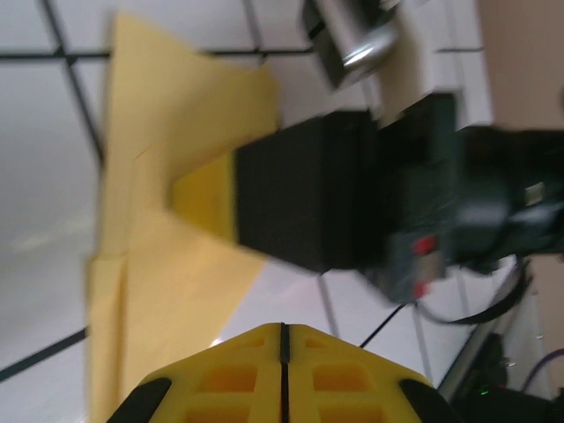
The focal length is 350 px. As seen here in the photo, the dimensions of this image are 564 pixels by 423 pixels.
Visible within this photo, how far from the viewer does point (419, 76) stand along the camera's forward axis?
0.421ft

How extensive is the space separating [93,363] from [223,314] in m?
0.059

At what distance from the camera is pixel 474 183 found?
0.129 m

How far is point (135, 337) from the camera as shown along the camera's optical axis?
14.1 centimetres

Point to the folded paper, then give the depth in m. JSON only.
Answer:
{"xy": [168, 265], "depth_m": 0.152}

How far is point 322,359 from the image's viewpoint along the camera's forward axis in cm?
7.2

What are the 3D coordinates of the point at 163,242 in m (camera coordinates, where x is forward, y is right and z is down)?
(0.151, -0.051, 0.013)

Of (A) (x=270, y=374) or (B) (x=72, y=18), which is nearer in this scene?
(A) (x=270, y=374)

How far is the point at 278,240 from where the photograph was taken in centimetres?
12.7

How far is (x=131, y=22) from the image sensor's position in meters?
0.147

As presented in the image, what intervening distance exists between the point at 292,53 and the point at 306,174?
0.388 ft

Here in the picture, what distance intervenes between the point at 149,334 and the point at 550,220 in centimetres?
16.7

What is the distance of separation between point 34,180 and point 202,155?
0.069 meters

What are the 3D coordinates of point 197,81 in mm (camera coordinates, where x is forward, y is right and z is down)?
(166, -40, -63)

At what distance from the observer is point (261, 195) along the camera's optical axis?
0.417ft

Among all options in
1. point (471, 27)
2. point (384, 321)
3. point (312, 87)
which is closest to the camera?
point (312, 87)

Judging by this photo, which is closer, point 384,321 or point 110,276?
point 110,276

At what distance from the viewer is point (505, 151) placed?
134 millimetres
